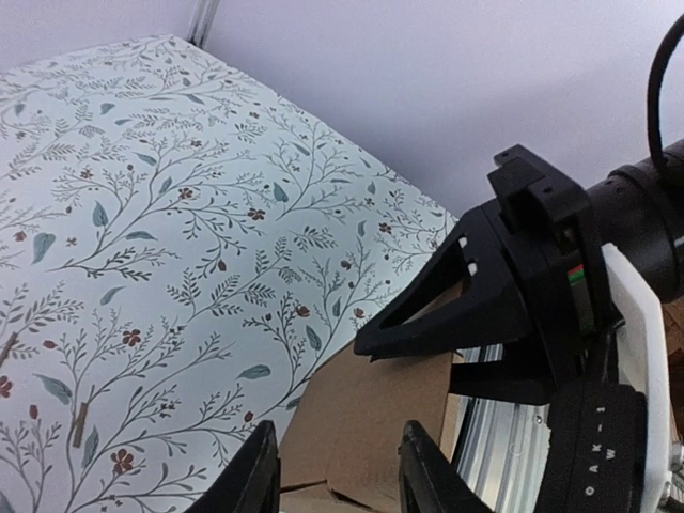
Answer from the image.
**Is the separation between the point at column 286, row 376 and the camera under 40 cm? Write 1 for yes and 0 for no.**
1

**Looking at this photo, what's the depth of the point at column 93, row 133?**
33.1 cm from the camera.

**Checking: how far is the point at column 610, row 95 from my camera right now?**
Its depth is about 41.1 cm.

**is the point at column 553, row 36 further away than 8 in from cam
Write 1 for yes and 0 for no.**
1

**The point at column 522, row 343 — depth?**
Maybe 13.2 cm.

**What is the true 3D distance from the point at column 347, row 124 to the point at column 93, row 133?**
About 42.0 cm, straight-line.

